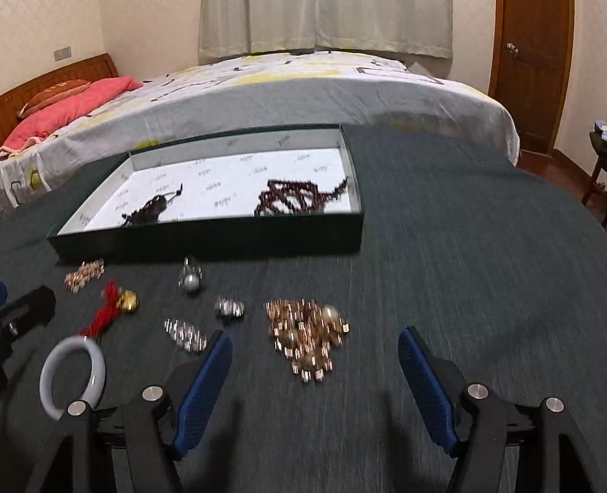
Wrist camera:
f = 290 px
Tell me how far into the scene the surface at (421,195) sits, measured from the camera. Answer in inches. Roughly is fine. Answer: 11
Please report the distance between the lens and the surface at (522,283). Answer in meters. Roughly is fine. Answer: 0.18
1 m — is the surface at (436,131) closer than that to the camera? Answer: yep
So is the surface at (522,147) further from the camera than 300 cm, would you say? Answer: nope
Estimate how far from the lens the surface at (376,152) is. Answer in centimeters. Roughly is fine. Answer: 37
